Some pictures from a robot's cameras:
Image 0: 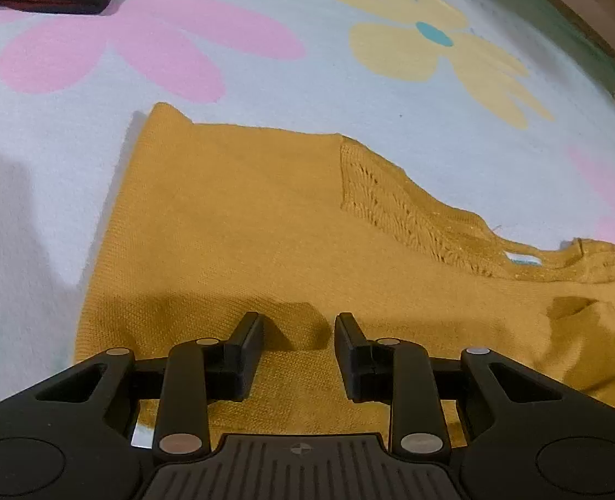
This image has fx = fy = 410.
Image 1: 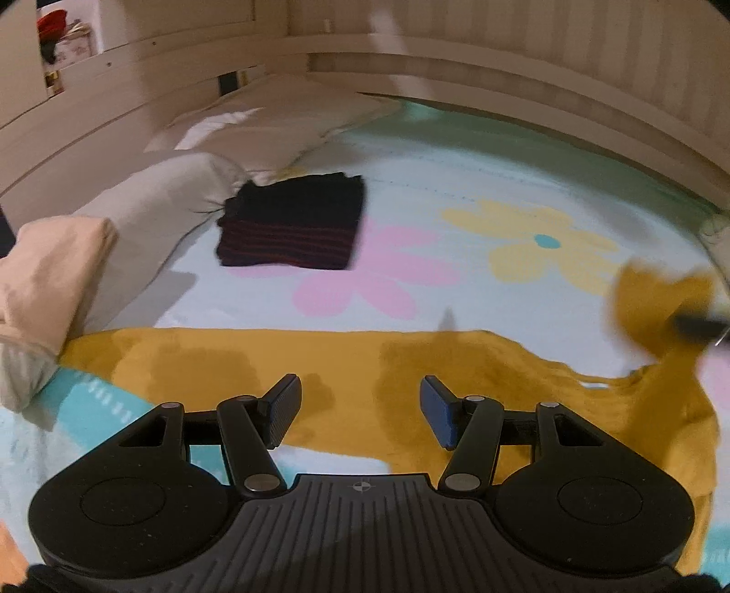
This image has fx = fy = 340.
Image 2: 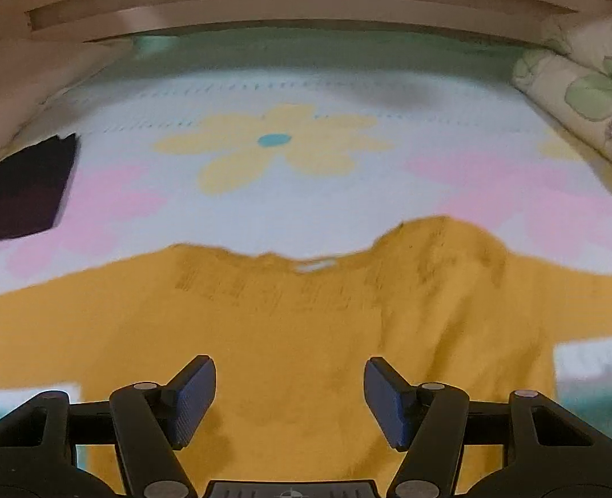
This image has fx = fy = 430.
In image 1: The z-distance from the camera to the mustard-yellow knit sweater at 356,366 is 32.9 cm.
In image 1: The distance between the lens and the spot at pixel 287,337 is 35.4 cm.
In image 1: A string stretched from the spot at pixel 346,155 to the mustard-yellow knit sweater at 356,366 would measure 52.5 cm.
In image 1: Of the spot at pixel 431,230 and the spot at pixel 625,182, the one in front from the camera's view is the spot at pixel 431,230.
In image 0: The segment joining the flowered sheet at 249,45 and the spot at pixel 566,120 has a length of 42.4 cm.
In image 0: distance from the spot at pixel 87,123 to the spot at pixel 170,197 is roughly 6.7 cm
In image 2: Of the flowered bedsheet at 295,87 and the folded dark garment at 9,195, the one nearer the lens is the folded dark garment.
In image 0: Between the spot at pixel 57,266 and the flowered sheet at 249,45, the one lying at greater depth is the flowered sheet at 249,45.
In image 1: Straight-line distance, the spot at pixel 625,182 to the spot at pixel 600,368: 71.4 cm.
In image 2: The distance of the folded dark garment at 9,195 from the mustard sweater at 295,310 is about 45.8 cm.
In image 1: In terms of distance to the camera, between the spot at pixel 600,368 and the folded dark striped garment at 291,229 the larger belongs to the folded dark striped garment at 291,229.
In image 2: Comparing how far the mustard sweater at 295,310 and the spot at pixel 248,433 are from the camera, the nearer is the spot at pixel 248,433.
